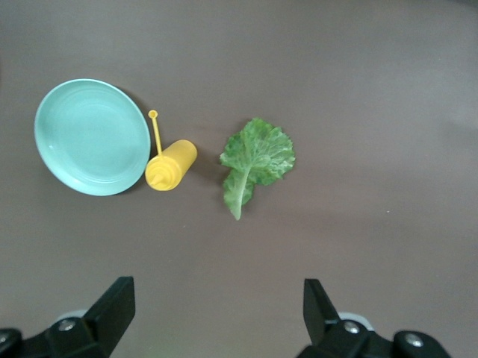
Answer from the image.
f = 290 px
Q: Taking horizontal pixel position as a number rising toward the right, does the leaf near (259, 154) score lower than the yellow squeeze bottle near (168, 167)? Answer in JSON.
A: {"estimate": "no"}
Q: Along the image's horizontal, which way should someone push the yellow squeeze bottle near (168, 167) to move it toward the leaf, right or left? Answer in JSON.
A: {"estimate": "right"}
